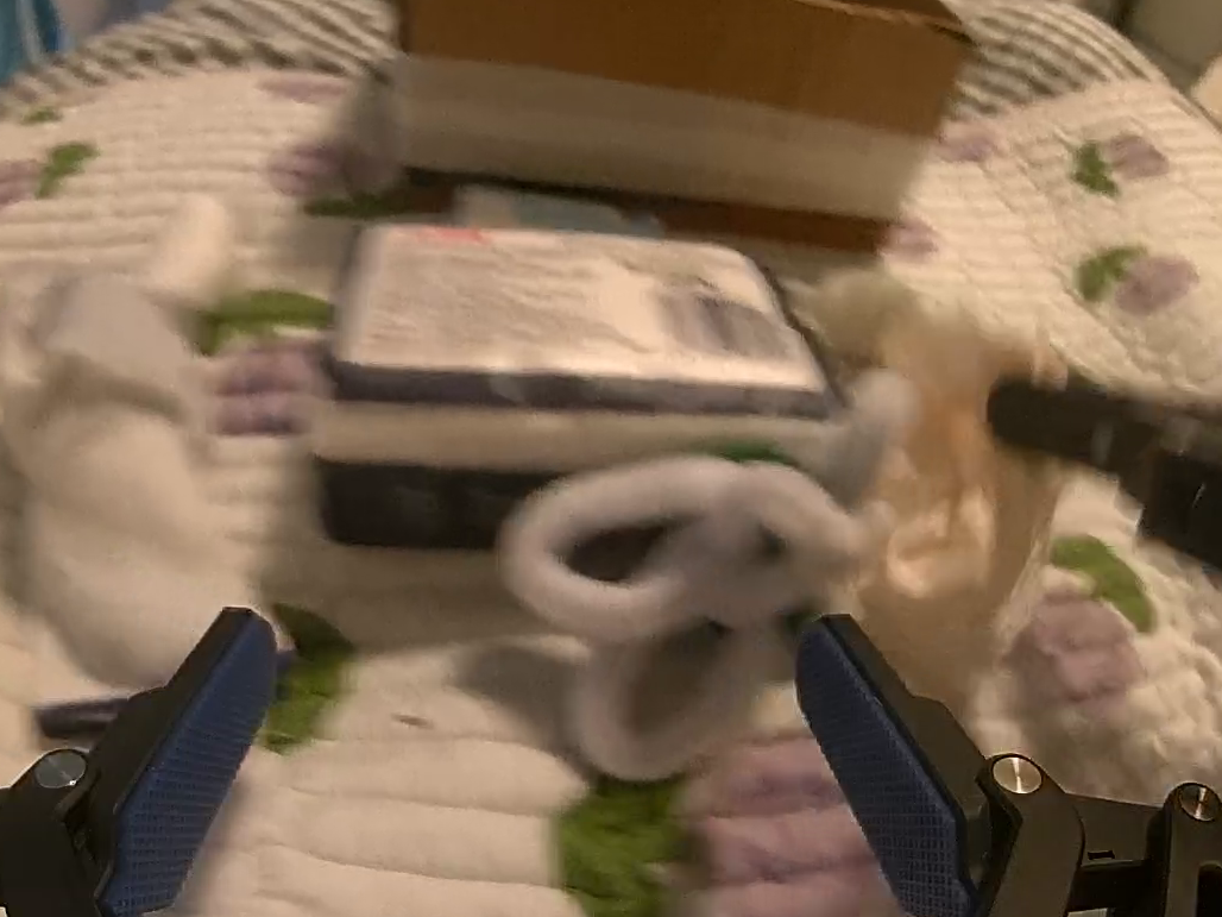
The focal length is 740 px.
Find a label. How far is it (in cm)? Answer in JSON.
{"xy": [440, 302], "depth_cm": 15.6}
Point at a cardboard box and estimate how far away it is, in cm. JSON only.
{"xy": [631, 38], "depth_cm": 21.9}
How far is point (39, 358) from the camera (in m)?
0.139
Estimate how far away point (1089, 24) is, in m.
0.338
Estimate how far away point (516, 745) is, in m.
0.139
